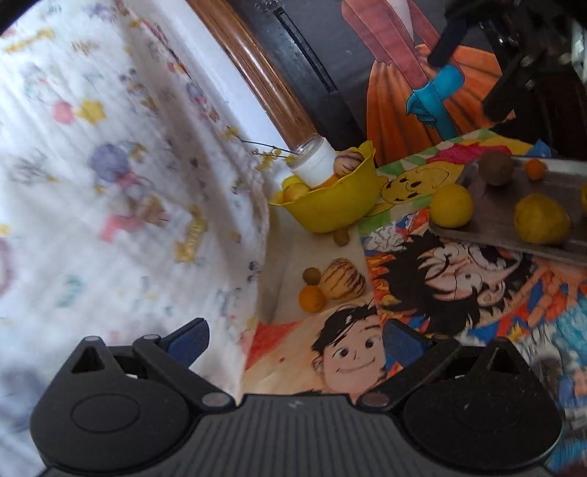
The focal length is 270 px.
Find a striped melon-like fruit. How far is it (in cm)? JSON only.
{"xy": [342, 283], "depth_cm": 30.2}
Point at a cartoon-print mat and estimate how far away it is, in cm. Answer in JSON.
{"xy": [440, 294], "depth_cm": 25.1}
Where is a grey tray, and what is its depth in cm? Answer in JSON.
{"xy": [494, 211], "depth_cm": 28.7}
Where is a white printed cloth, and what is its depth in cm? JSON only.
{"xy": [110, 184], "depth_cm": 15.9}
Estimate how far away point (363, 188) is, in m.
0.424
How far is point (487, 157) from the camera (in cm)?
30.0
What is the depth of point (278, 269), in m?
0.455
